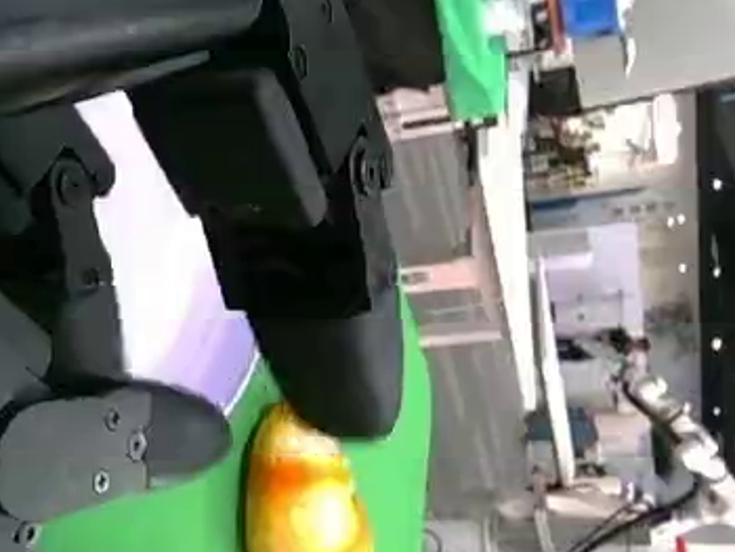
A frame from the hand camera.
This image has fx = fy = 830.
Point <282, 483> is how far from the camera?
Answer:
The camera sees point <282, 483> at a depth of 38.1cm.
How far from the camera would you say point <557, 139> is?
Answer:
Point <557, 139> sits 515.7cm from the camera.
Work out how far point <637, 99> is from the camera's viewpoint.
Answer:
The camera depth at point <637, 99> is 134.4cm.
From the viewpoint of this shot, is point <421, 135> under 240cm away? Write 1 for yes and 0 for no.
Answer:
1
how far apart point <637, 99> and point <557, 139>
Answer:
The real-world distance between point <637, 99> and point <557, 139> is approximately 392.0cm.
